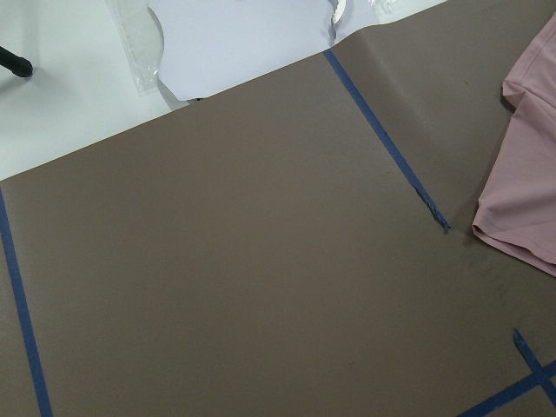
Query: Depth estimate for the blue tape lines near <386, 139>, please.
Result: 0.438 metres
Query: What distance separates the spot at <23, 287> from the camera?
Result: 0.393 metres
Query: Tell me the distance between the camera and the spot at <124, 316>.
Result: 0.379 metres
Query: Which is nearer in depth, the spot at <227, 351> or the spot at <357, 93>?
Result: the spot at <227, 351>
